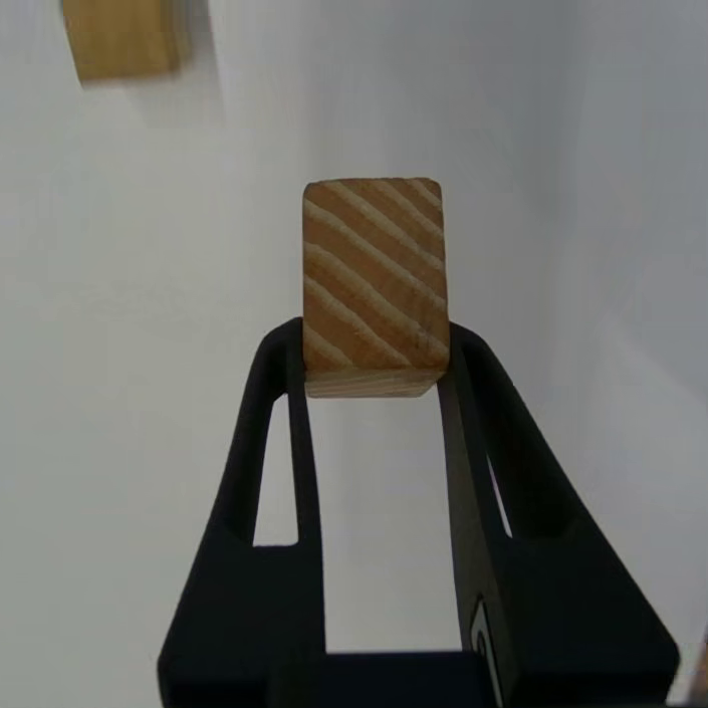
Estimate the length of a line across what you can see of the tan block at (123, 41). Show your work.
Actual size ≈ 3.4 cm
Edge pixels: (69, 41), (185, 41)
Apparent size = 185 − 69 = 116 px
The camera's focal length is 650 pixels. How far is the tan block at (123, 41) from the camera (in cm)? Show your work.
Depth = focal length × actual size / apparent size = 650 × 3.4 / 116 = 19.1 cm
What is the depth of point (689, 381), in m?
0.295
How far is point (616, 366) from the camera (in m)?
0.292
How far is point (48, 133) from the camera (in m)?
0.246
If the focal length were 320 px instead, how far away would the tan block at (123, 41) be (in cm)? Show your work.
Depth = focal length × actual size / apparent size = 320 × 3.4 / 116 = 9.4 cm
